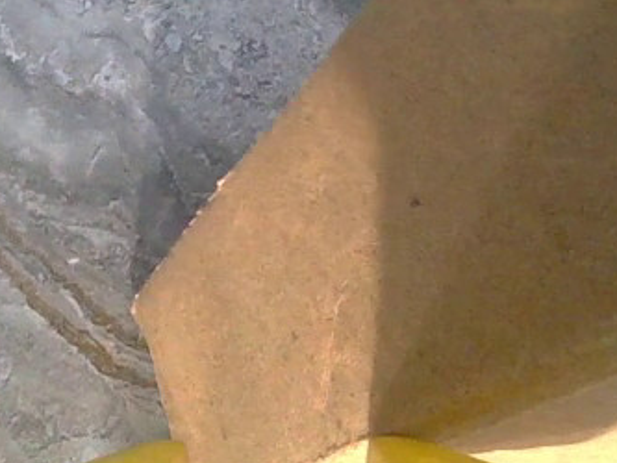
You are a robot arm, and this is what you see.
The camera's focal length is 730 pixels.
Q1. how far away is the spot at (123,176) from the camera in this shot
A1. Roughly 14.0 centimeters.

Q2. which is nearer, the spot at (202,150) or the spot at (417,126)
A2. The spot at (417,126).

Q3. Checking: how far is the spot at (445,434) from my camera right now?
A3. Roughly 8.8 centimeters.

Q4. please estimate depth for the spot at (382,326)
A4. Roughly 9.3 centimeters.

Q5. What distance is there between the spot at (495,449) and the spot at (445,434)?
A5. Roughly 1.2 centimeters.

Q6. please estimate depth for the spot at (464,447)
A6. Roughly 9.3 centimeters.

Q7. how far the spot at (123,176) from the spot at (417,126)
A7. Roughly 7.1 centimeters.

